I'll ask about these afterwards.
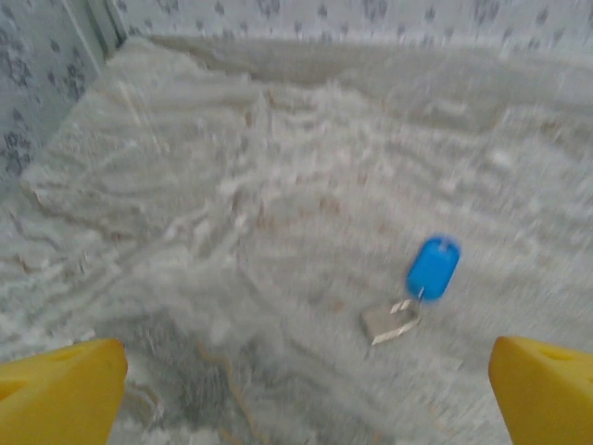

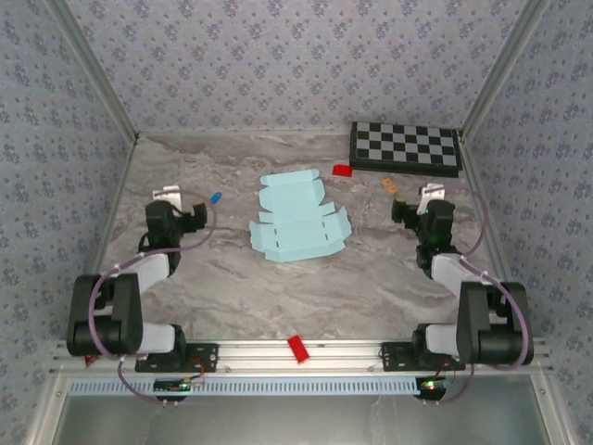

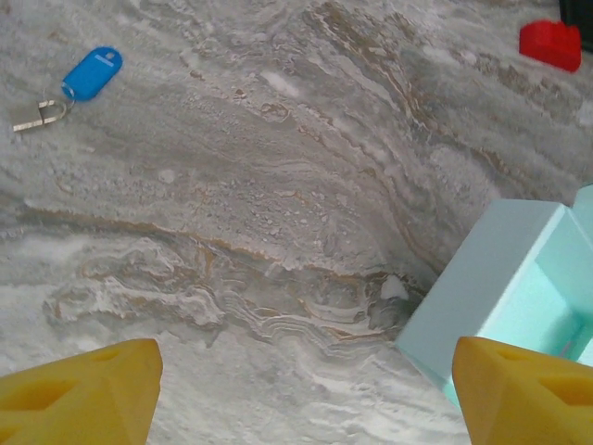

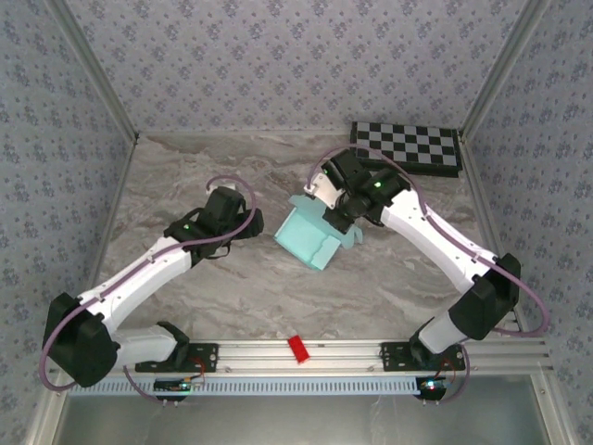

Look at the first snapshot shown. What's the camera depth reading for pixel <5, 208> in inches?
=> 10.1 in
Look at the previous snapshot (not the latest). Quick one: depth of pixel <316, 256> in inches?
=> 10.2 in
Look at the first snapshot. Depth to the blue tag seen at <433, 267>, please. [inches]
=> 8.5 in
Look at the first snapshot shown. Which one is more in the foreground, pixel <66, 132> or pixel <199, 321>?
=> pixel <199, 321>
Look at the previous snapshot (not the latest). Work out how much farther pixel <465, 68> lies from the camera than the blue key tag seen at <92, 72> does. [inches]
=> 3.3 in
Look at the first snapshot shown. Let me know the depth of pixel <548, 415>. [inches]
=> 2.8 in
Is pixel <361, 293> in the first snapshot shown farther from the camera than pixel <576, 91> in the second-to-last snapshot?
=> no
